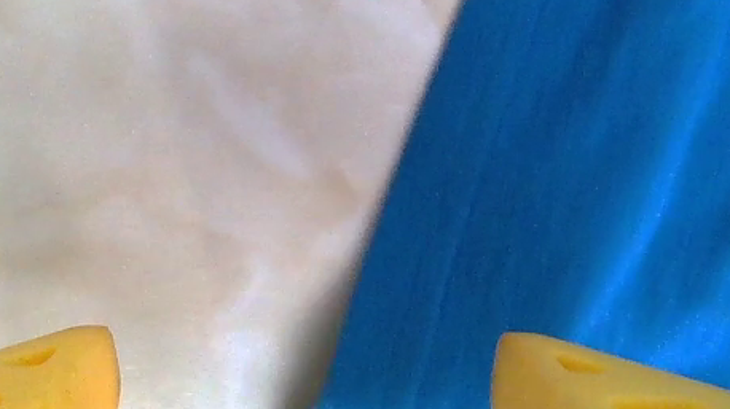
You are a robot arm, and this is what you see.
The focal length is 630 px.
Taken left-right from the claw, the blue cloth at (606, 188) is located 0.066 m to the right.
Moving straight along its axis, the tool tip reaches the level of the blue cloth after 0.049 m.
